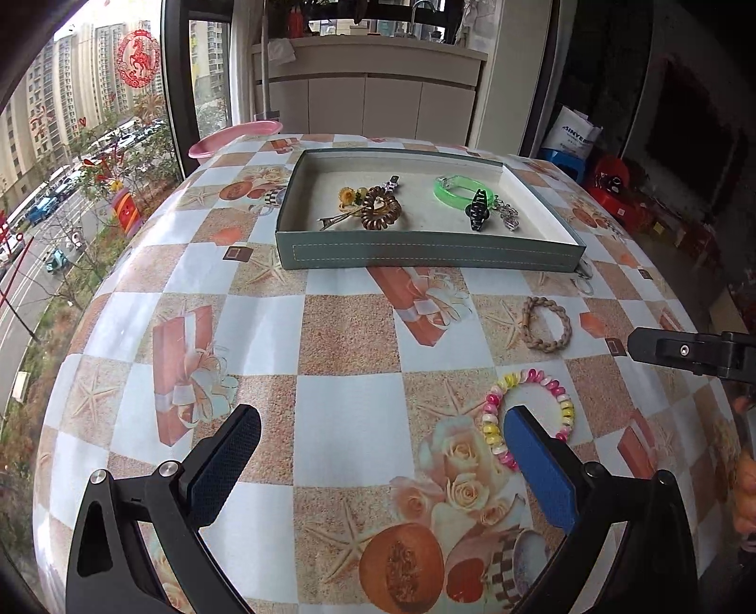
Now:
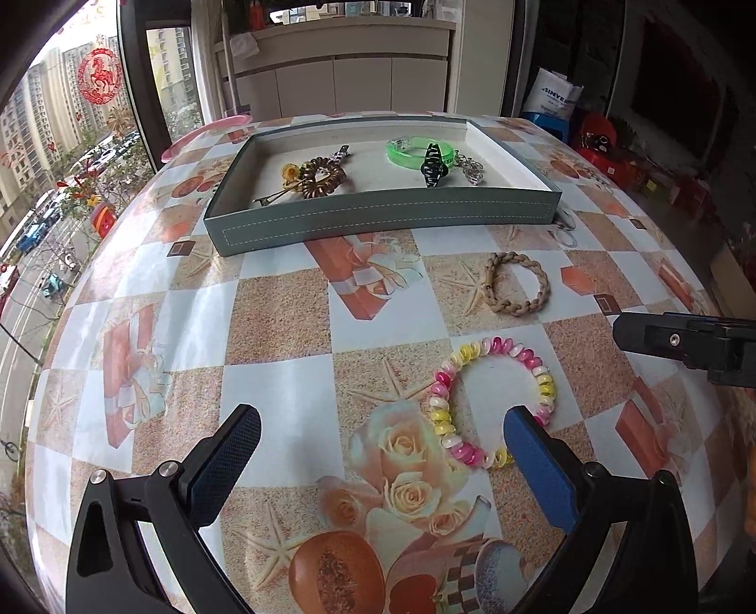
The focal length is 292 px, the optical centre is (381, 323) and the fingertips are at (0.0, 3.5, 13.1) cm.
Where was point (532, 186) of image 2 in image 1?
[561, 239]
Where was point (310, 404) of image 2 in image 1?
[382, 415]
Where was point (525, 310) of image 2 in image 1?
[553, 348]
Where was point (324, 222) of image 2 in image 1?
[387, 252]
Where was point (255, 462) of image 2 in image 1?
[331, 464]
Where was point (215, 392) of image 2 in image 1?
[289, 399]
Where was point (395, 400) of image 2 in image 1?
[455, 415]
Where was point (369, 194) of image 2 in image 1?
[427, 233]
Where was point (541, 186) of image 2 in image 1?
[569, 239]
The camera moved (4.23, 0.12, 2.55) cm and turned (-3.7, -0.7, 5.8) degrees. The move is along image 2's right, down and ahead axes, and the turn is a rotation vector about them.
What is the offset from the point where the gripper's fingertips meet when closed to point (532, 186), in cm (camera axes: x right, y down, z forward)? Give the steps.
Match in image 1: (561, 239)
Lens distortion: too large to triangulate
Estimated depth ≈ 23.7 cm
Right of the camera ≈ 14.9 cm
Down from the camera ≈ -13.5 cm
Offset = (right, down, depth) - fingertips = (14.9, -13.5, 23.7) - (0.0, 3.5, 13.1) = (14.9, -17.0, 10.6) cm
Would the fingertips close on that exact spot? no
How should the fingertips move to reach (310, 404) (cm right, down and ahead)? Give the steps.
Match in image 1: (382, 415)
Lens distortion: small
Corrected for the turn = (382, 415) rotated by (3.7, 0.7, -5.8) degrees = (394, 394)
Shift in x = 394 - 310 = 84 px
Pixels from centre = 394 - 381 = 13 px
Depth = (focal length * move right - pixels from centre * move ahead) / shift = (292 * 4.23 - 13 * 2.55) / 84 = (1235.16 - 33.15) / 84 = 1202.01 / 84 = 14.3 cm
Right of the camera ≈ -3.7 cm
Down from the camera ≈ 4.2 cm
Offset = (right, down, depth) - fingertips = (-3.7, 4.2, 14.3) - (0.0, 3.5, 13.1) = (-3.7, 0.7, 1.2) cm
Would the fingertips close on that exact spot? maybe
